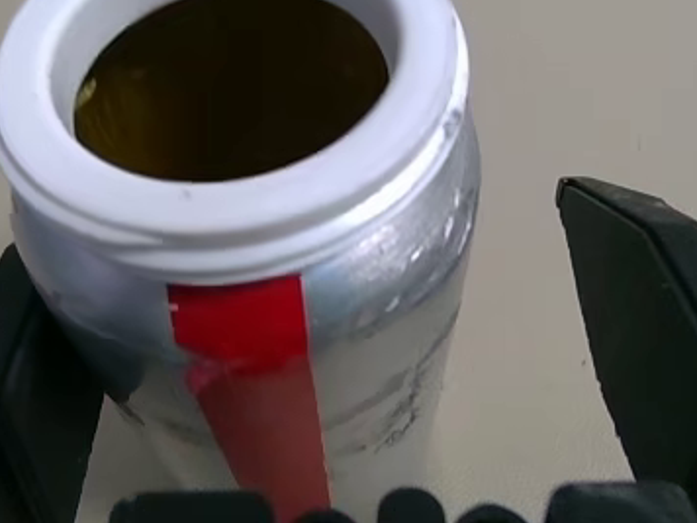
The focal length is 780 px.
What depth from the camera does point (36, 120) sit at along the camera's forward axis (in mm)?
76

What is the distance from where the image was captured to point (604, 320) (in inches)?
4.41

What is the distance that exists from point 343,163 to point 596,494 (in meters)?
0.035

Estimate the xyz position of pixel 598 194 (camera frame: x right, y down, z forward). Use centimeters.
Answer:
(3.7, -1.0, 11.6)

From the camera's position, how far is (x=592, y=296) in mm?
117

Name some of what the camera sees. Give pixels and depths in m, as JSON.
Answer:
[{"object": "bottle", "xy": [245, 202], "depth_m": 0.070}]

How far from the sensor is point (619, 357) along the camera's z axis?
0.107 metres

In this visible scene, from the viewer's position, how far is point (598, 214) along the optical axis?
11.4cm

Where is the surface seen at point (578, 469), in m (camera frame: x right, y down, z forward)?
(0.050, 0.045, 0.179)

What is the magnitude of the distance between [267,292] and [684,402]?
1.90 inches

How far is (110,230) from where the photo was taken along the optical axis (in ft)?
0.230

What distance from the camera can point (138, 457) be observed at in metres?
0.185

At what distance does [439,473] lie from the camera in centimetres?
18.0
